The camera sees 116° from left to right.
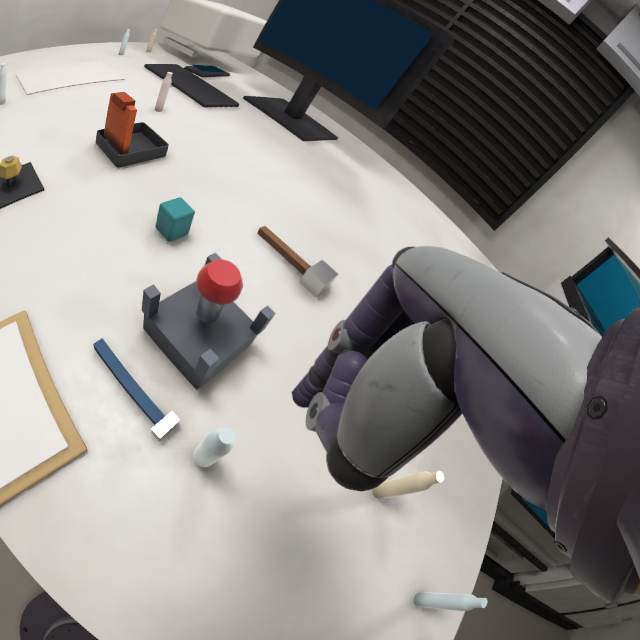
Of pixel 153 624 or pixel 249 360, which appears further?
pixel 249 360

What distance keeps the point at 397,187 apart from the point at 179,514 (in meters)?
1.359

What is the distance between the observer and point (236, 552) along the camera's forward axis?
0.305 meters

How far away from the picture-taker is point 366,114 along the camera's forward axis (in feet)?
3.237

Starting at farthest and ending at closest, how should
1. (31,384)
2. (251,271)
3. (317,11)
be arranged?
(317,11)
(251,271)
(31,384)

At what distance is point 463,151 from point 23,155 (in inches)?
99.83

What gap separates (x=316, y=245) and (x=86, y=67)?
1184 millimetres

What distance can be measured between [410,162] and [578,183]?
1404 mm

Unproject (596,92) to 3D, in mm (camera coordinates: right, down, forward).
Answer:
(1923, -1582, 1173)

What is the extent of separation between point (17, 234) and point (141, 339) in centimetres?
31.3

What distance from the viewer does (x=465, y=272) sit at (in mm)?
86

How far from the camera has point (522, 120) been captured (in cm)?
161.5

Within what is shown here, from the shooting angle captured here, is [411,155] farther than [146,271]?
Yes

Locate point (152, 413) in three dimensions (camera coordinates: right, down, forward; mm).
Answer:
(-205, 114, 339)

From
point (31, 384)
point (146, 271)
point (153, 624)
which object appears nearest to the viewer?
point (153, 624)

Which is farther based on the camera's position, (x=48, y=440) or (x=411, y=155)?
(x=411, y=155)

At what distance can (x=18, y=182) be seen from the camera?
0.375 metres

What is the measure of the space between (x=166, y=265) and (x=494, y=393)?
0.526 metres

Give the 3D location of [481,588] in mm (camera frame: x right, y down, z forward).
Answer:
(981, 1631, 1251)

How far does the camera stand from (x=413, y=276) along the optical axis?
0.106 metres

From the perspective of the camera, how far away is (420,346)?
8.1 centimetres

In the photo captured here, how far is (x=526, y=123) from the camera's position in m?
1.610

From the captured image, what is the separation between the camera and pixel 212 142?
76.0 centimetres
